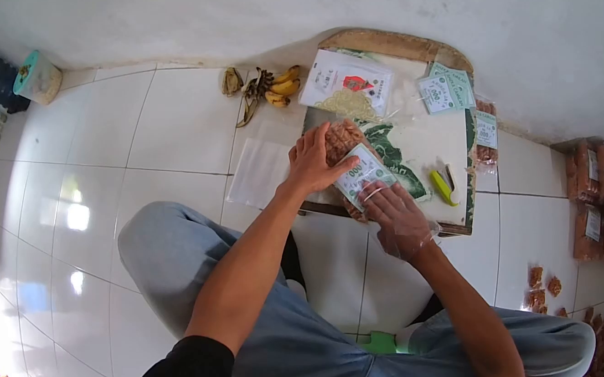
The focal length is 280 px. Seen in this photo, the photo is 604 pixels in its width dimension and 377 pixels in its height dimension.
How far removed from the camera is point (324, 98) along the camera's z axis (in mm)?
587

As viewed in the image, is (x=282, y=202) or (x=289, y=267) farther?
(x=289, y=267)

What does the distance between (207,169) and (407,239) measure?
23.00 inches

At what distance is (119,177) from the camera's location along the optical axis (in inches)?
33.28

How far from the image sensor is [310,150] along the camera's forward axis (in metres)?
0.51

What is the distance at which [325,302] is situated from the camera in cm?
68.3

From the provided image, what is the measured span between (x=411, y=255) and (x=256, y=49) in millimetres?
697

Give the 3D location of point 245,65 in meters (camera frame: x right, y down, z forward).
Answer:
(-0.185, -0.404, 0.844)

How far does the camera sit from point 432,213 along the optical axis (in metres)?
0.54

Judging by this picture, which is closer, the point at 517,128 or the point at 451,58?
the point at 451,58

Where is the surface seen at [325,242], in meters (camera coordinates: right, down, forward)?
(0.061, 0.137, 0.707)

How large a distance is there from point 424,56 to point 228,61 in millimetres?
618

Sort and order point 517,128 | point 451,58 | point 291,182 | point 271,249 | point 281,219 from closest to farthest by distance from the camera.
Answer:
point 271,249 → point 281,219 → point 291,182 → point 451,58 → point 517,128

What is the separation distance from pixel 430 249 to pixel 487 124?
42.8 centimetres

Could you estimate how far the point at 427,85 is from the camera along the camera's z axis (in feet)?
1.86

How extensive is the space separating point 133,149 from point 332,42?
28.81 inches

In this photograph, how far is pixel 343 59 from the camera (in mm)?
599

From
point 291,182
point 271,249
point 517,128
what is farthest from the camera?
point 517,128

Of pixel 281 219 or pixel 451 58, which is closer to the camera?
pixel 281 219

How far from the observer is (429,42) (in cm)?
52.4

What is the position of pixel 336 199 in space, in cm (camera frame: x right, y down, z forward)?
(7.0, 2.1, 56.3)

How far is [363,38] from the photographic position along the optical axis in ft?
1.86

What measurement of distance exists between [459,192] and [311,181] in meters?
0.32
